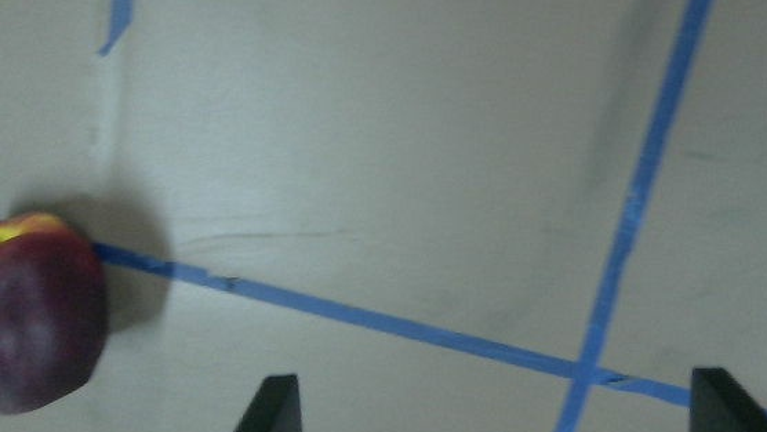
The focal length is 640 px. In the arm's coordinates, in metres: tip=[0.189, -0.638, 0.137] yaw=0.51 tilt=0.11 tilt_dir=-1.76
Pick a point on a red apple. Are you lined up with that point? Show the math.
Red apple: at (53, 291)
Where the gripper would land: (492, 220)
Error right in the picture ≈ -0.188 m
Error up in the picture ≈ -0.020 m
Picture right, in the arm's axes = (cos(yaw), sin(yaw)) = (cos(0.51), sin(0.51)) = (0.873, 0.488)
Picture up, in the arm's axes = (-sin(yaw), cos(yaw)) = (-0.488, 0.873)
Move = error right * picture right + error up * picture up = -0.188 * (0.873, 0.488) + (-0.020) * (-0.488, 0.873) = (-0.154, -0.109) m
New position = tip + move = (0.189, -0.638) + (-0.154, -0.109) = (0.035, -0.747) m
Length of the move = sqrt((-0.154)^2 + (-0.109)^2) = 0.189 m
Lined up (within 0.02 m)? 0.189 >= 0.02, so no
